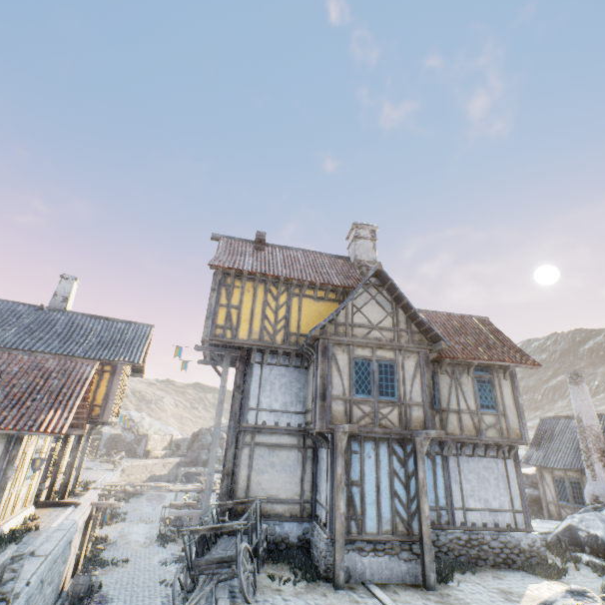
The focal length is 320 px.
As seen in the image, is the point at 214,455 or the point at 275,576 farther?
the point at 214,455

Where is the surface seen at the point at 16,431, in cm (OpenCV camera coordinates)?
(-971, 440, 1066)

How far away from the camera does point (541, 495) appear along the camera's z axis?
64.7ft

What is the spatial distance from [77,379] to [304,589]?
37.9 feet

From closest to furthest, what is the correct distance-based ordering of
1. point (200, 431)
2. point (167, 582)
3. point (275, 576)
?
1. point (275, 576)
2. point (167, 582)
3. point (200, 431)

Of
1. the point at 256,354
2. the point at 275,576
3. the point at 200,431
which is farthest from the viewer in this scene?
the point at 200,431

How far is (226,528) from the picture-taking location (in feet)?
26.5

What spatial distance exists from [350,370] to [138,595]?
14519mm

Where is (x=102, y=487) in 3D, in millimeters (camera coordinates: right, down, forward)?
(-12557, 11645, 19697)

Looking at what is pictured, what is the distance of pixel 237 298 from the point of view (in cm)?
1304

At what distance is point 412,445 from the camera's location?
10.4 metres

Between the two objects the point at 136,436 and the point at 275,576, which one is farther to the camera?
the point at 136,436

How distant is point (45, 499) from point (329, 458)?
576 inches

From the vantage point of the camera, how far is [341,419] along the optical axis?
10429 millimetres

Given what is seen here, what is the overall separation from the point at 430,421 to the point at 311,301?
21.1ft

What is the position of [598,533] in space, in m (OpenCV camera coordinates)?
(11.27, 8.82, 12.16)

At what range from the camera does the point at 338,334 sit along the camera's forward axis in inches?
456

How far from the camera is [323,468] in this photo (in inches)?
432

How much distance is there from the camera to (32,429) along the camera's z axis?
10.8m

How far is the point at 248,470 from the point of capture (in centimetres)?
1131

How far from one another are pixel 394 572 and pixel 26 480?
1364 cm

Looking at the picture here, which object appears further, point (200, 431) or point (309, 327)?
point (200, 431)

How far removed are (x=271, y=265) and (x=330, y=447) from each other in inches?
312
